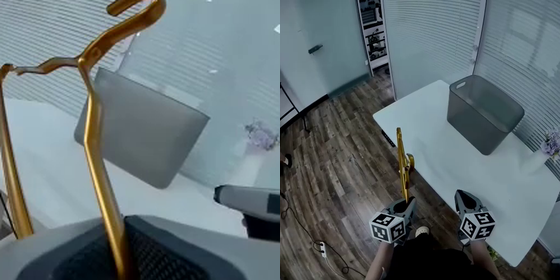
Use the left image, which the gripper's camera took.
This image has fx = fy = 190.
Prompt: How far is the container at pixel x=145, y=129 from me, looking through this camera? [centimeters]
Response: About 52.0 cm

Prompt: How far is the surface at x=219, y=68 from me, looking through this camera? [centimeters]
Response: About 77.6 cm

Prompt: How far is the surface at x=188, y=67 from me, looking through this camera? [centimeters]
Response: About 79.7 cm

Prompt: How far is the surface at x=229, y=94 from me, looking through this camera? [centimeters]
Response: About 77.9 cm

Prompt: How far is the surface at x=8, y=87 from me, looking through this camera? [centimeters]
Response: About 94.5 cm

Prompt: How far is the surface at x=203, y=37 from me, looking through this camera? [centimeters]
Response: About 77.4 cm

